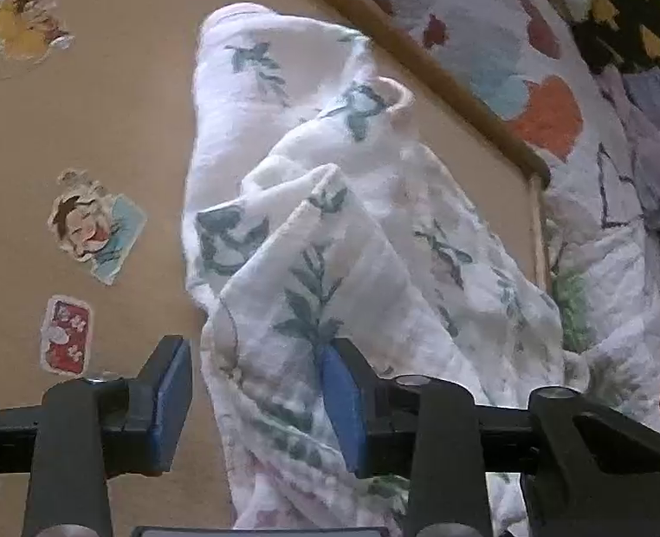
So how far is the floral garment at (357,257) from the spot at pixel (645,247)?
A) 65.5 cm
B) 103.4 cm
A
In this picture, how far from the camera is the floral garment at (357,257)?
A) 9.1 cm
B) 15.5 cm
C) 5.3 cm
B
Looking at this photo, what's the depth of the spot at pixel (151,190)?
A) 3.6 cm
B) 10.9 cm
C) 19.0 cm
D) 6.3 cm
C
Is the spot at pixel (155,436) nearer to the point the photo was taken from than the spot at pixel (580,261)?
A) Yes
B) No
A
